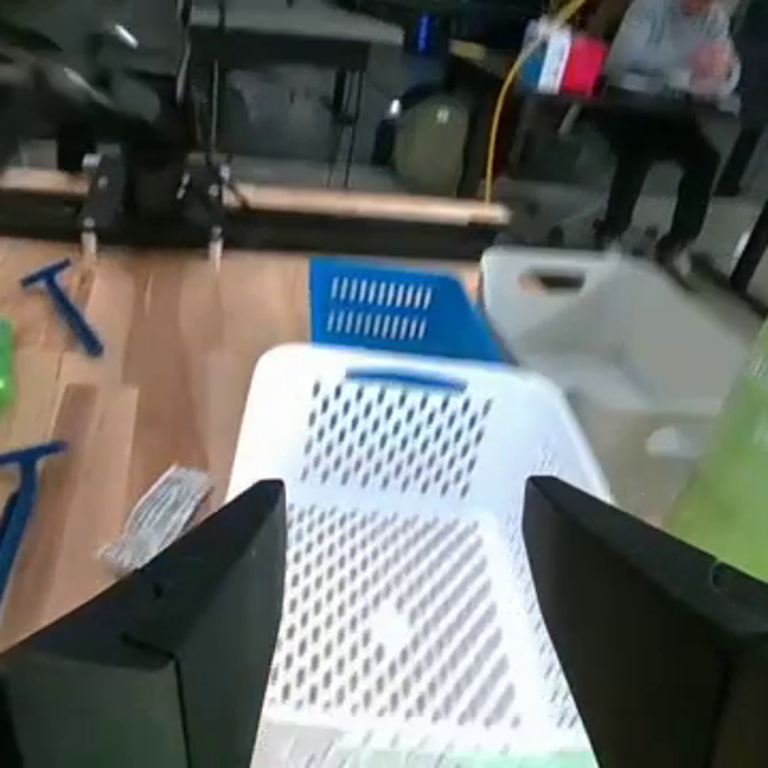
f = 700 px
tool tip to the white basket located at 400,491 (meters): 0.272
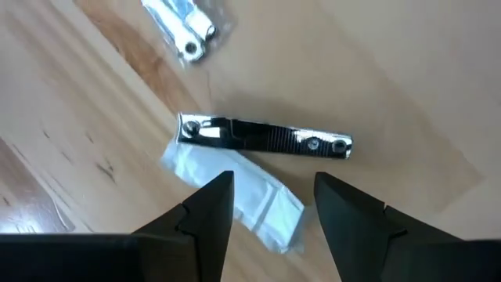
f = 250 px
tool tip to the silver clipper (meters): 0.024
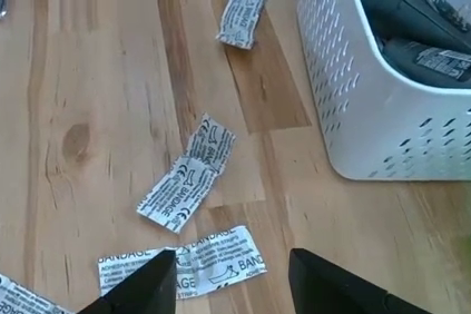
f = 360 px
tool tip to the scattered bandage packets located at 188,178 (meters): 0.112
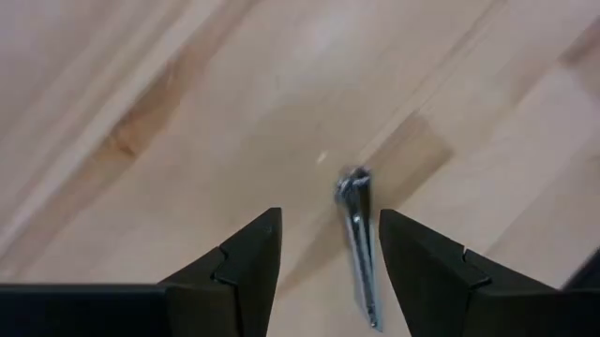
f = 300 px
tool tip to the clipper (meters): 0.048
